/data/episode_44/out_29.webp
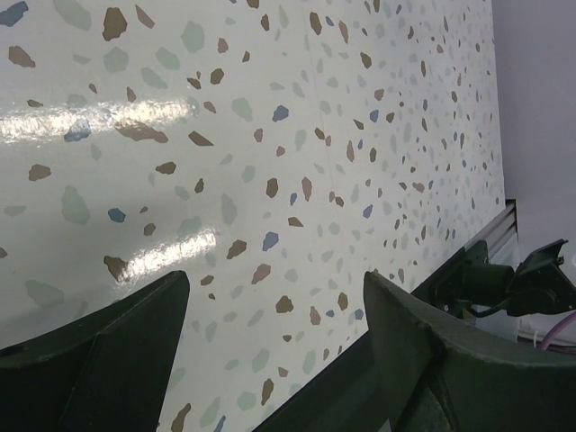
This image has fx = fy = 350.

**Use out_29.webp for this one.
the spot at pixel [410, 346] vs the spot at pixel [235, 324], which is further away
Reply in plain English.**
Out of the spot at pixel [410, 346] and the spot at pixel [235, 324], the one further from the camera is the spot at pixel [235, 324].

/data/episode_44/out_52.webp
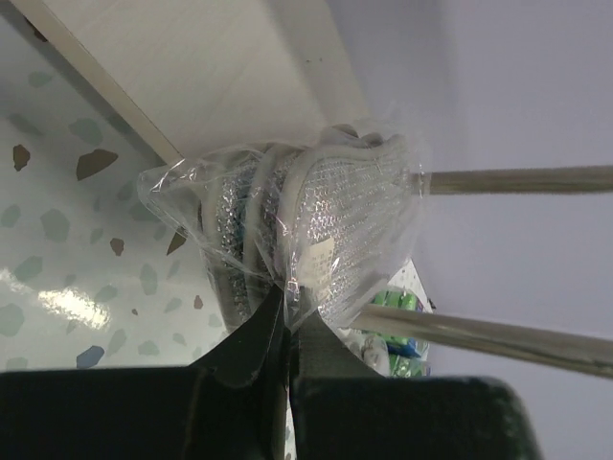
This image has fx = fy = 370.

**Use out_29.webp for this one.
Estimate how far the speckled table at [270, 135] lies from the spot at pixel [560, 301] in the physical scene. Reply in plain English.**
Measured point to point, the spot at pixel [560, 301] and the speckled table at [270, 135] are 400 millimeters apart.

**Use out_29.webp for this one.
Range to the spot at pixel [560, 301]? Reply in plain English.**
The distance between the lens and the spot at pixel [560, 301] is 415 millimeters.

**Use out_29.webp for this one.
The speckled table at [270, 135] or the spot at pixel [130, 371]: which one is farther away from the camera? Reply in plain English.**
Seen from the camera, of the speckled table at [270, 135] and the spot at pixel [130, 371] the further one is the speckled table at [270, 135].

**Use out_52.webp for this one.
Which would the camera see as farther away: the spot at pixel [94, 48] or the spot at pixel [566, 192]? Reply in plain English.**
For the spot at pixel [94, 48] versus the spot at pixel [566, 192], the deeper object is the spot at pixel [566, 192].

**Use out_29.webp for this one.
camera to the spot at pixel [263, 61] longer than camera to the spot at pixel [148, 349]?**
Yes

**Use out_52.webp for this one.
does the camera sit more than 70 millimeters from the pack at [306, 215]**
Yes

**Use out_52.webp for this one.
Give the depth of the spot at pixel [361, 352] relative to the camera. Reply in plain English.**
Measured from the camera, the spot at pixel [361, 352] is 469 millimeters away.

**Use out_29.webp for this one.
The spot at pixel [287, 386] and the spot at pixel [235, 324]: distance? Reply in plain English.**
Straight-line distance, the spot at pixel [287, 386] to the spot at pixel [235, 324]: 84 millimeters.

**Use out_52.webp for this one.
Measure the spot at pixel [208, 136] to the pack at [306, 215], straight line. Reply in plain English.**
From the spot at pixel [208, 136] to the pack at [306, 215] it is 90 millimeters.

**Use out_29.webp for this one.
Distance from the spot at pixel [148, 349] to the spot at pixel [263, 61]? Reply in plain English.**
The real-world distance between the spot at pixel [263, 61] and the spot at pixel [148, 349] is approximately 231 millimeters.

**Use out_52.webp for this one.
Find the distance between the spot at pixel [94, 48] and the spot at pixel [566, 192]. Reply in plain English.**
As the crow flies, the spot at pixel [94, 48] to the spot at pixel [566, 192] is 360 millimeters.

